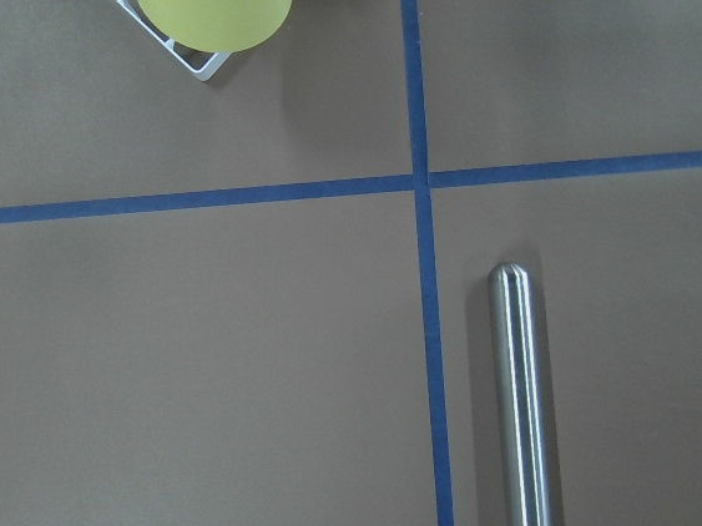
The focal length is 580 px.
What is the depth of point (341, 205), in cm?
35.7
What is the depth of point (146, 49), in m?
0.360
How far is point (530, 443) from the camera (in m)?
0.340
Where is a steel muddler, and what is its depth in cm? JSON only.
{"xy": [520, 413], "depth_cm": 34.1}
